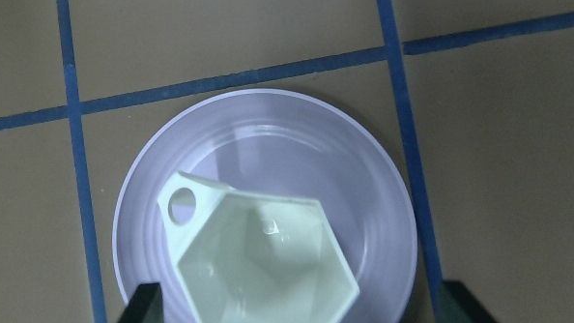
Input: gripper to the plate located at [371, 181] move?? left right up down fwd back
Measure in cm.
Output: Right: 5.7 cm / up: 0.5 cm / forward: 13.8 cm.
Input: Depth to the cup, please. Measure in cm.
Output: 30.5 cm.
Input: Could you tell me how far to the left or right the cup is from the fingers in cm?
Output: Left: 1.8 cm.
